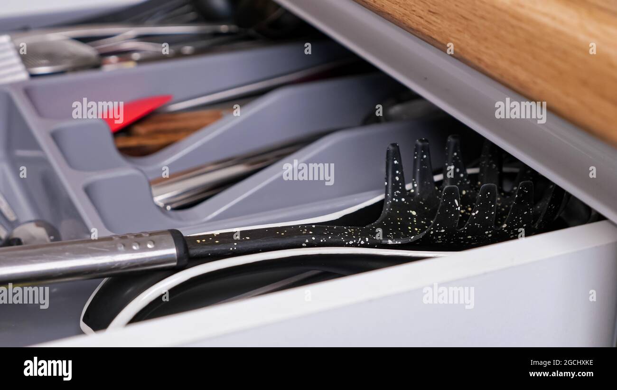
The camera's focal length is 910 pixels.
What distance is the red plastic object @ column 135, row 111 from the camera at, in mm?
The red plastic object @ column 135, row 111 sits about 591mm away.
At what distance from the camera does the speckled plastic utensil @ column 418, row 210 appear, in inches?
I'd estimate 16.7in.
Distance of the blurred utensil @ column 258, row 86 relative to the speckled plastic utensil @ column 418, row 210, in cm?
Around 23.3cm.
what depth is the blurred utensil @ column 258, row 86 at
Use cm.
I'd estimate 62.6cm.
